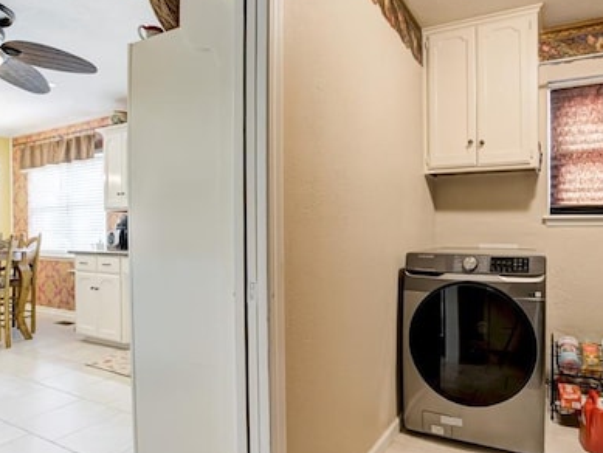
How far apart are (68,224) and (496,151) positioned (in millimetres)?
5211

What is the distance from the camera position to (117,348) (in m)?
3.98

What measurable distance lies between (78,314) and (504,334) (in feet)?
13.3

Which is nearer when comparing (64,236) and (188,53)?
(188,53)

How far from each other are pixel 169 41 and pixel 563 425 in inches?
101

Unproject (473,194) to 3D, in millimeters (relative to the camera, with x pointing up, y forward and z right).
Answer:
(208, 2476, 1157)

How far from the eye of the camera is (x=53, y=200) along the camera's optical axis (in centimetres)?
564

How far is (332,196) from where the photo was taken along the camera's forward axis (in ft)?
4.70

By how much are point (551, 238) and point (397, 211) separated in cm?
109

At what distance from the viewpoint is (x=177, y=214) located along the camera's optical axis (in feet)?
4.70

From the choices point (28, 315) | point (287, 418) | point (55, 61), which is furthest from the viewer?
point (28, 315)

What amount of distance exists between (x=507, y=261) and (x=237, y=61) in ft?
4.59

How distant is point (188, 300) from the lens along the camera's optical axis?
141cm

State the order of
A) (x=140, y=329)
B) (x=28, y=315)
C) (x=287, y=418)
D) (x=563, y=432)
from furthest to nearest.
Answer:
(x=28, y=315), (x=563, y=432), (x=140, y=329), (x=287, y=418)

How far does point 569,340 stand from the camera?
80.9 inches

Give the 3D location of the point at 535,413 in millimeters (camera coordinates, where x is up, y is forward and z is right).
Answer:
(-843, 1605, 1058)

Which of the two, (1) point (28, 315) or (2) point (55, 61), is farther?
(1) point (28, 315)

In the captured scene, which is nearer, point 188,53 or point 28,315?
point 188,53

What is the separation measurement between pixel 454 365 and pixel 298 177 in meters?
1.27

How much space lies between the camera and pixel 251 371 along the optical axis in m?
1.18

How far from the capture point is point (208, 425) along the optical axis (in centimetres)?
136

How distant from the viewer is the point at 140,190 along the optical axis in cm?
153

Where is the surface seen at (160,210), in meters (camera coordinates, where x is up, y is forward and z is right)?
(0.05, 1.48, -0.47)
